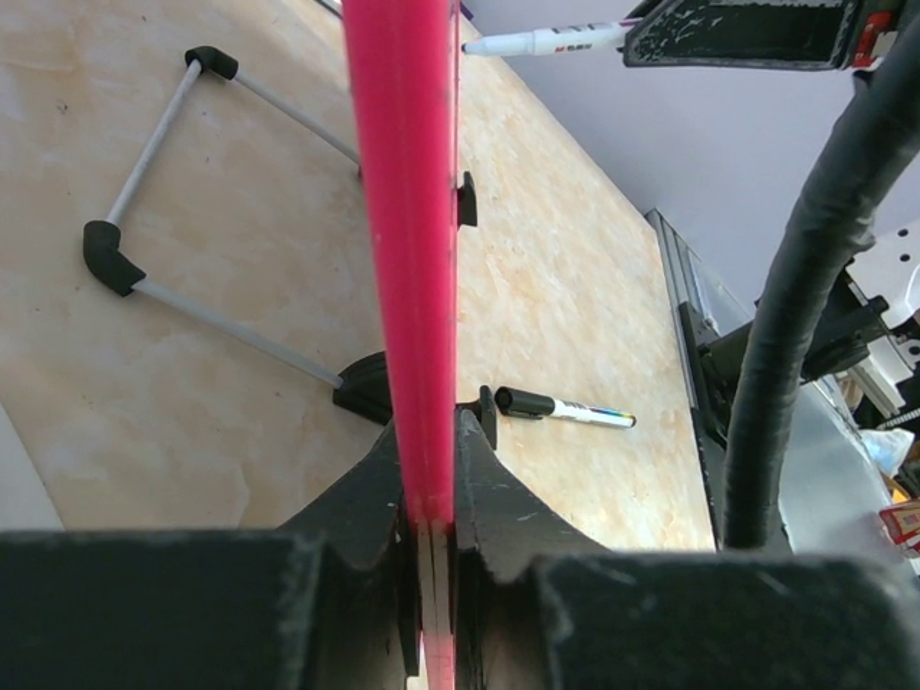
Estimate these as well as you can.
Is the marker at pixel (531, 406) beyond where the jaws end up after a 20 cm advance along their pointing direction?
no

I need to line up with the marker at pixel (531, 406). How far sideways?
right: 2.0 in

